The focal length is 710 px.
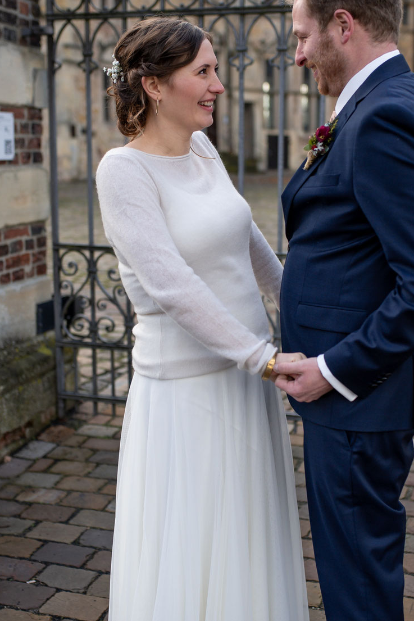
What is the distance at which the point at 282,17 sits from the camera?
13.0 feet

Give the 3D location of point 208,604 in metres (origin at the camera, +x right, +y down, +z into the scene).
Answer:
(0.00, 0.83, 2.07)

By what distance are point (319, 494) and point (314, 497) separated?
28 millimetres

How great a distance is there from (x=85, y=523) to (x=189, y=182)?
6.46 ft

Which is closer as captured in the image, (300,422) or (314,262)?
(314,262)

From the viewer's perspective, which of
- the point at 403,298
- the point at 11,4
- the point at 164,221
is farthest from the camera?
the point at 11,4

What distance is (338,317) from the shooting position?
1.83 m

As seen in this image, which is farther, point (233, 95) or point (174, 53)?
point (233, 95)

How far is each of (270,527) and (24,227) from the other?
2655 millimetres

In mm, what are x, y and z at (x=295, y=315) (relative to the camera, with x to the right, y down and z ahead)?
(243, 13, 1949)

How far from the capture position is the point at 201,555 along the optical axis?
2102 mm

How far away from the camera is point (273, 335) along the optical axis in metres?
4.69

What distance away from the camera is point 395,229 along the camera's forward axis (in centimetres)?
164

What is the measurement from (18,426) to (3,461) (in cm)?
22

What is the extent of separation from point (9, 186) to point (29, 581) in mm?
2156

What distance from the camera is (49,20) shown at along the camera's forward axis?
428 cm

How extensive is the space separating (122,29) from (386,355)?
421 cm

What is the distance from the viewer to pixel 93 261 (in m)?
4.41

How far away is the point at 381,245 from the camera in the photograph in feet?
5.68

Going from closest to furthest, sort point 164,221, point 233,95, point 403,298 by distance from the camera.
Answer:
point 403,298 → point 164,221 → point 233,95

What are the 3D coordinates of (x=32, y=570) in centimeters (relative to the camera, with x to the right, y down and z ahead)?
(-73, 109, 305)

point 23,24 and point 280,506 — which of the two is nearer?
point 280,506

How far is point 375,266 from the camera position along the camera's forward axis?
5.80 ft
